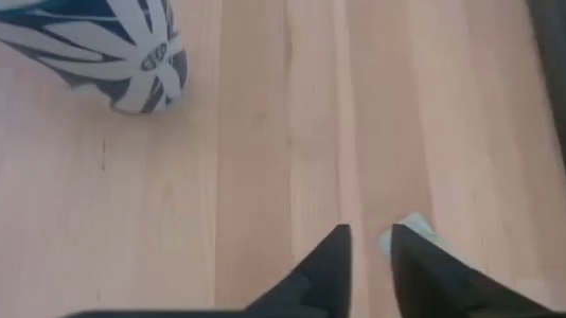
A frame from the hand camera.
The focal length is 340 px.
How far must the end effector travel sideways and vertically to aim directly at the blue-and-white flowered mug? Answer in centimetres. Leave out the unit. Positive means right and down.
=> -11.5, -6.5
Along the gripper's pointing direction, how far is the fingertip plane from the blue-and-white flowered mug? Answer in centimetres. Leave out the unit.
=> 7.5
